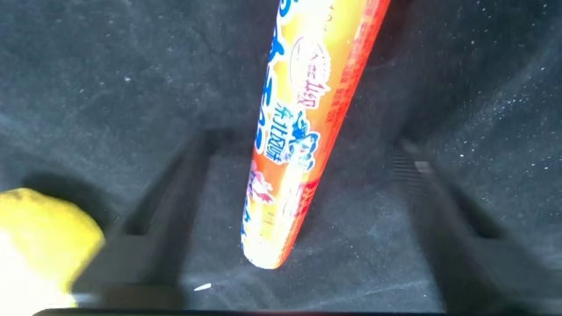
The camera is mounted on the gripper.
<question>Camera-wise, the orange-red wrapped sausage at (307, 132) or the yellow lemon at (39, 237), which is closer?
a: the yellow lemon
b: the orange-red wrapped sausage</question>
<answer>b: the orange-red wrapped sausage</answer>
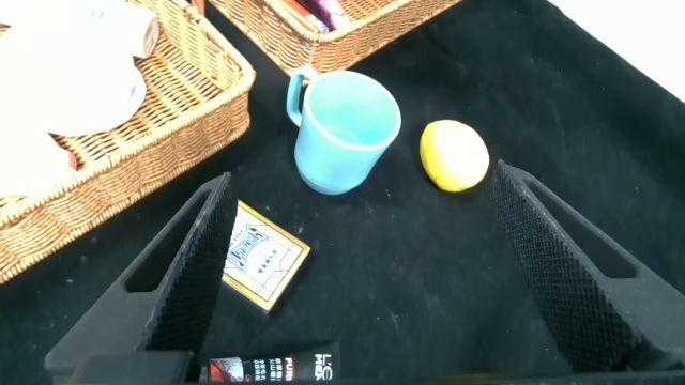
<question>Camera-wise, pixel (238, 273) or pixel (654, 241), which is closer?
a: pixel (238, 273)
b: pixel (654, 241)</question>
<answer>a: pixel (238, 273)</answer>
